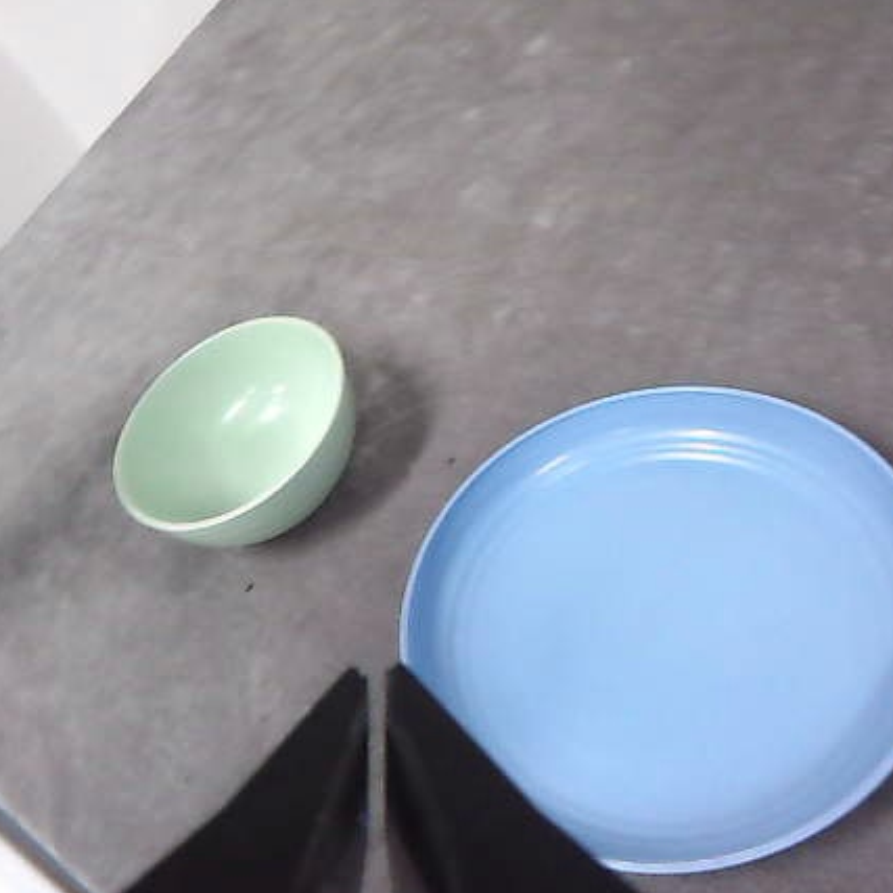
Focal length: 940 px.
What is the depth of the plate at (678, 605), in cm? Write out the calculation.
Actual size ~ 19.4 cm
Edge pixels: (526, 433), (862, 798)
Size in the image = sqrt((862 - 526)**2 + (798 - 433)**2) = 496 px
Distance from the camera = focal length * actual size / size in the image = 940 * 19.4 / 496 = 36.8 cm
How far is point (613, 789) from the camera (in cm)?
34.2
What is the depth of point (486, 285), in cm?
53.1
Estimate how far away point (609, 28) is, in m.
0.621
